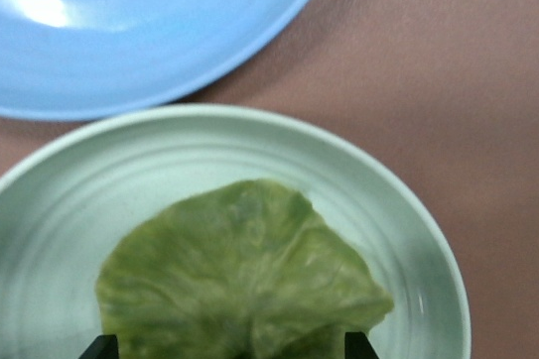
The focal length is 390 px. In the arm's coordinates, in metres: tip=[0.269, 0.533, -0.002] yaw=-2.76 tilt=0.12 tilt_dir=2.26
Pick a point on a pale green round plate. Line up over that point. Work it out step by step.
Pale green round plate: pixel (28, 247)
Spot straight below the gripper: (233, 338)
Error right in the image ≈ -0.073 m
Error up in the image ≈ 0.047 m
Image right, in the arm's axes = (cos(yaw), sin(yaw)) = (cos(-2.76), sin(-2.76)) = (-0.928, -0.372)
Image up, in the arm's axes = (-sin(yaw), cos(yaw)) = (0.372, -0.928)
Move = error right × image right + error up × image up = -0.073 × (-0.928, -0.372) + 0.047 × (0.372, -0.928) = (0.085, -0.016) m
Target = tip + move = (0.269, 0.533) + (0.085, -0.016) = (0.354, 0.517) m
Length of the move = √(0.085² + (-0.016)²) = 0.086 m
Lined up to begin with (within 0.02 m)? 0.086 ≥ 0.02, so no
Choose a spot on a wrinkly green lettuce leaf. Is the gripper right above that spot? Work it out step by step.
Wrinkly green lettuce leaf: pixel (236, 301)
Spot straight below the gripper: (233, 338)
Error right in the image ≈ 0.002 m
Error up in the image ≈ 0.023 m
Image right, in the arm's axes = (cos(yaw), sin(yaw)) = (cos(-2.76), sin(-2.76)) = (-0.928, -0.372)
Image up, in the arm's axes = (-sin(yaw), cos(yaw)) = (0.372, -0.928)
Move = error right × image right + error up × image up = 0.002 × (-0.928, -0.372) + 0.023 × (0.372, -0.928) = (0.007, -0.022) m
Target = tip + move = (0.269, 0.533) + (0.007, -0.022) = (0.276, 0.511) m
Length of the move = √(0.007² + (-0.022)²) = 0.023 m
Lined up (within 0.02 m)? 0.023 ≥ 0.02, so no
